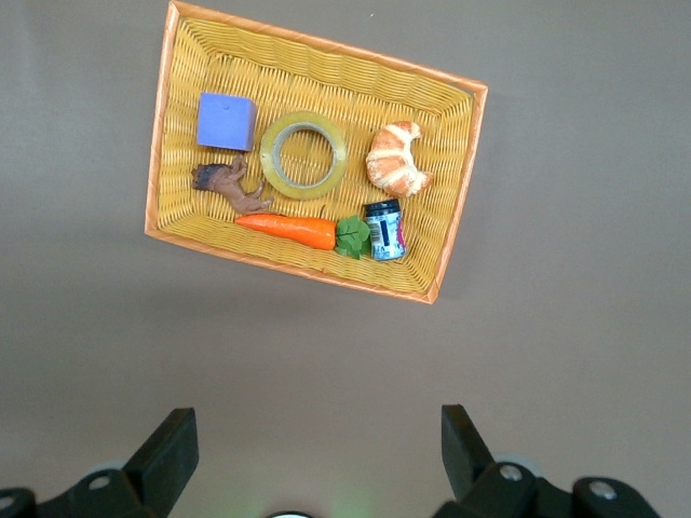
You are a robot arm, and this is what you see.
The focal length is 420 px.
Operator: From the viewpoint of someone looking back toward the camera, is the brown basket at <219, 53> on their right or left?
Robot: right
Operator: If a scanner read this picture from top to bottom, which of the orange carrot or the tape would get scanned last?
Robot: the orange carrot
